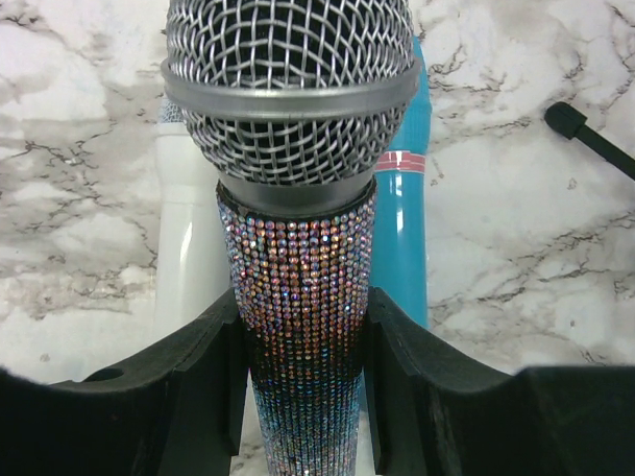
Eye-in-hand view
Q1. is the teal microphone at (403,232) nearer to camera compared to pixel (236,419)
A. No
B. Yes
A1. A.

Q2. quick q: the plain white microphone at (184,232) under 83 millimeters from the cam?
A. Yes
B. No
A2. B.

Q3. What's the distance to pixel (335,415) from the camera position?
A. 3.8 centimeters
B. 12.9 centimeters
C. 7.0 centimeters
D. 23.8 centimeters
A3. B.

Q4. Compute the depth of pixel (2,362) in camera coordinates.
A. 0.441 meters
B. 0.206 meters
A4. B.

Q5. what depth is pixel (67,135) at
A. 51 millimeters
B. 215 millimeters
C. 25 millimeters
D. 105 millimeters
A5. B.

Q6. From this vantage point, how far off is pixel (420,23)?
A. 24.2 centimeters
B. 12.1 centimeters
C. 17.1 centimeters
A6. A.

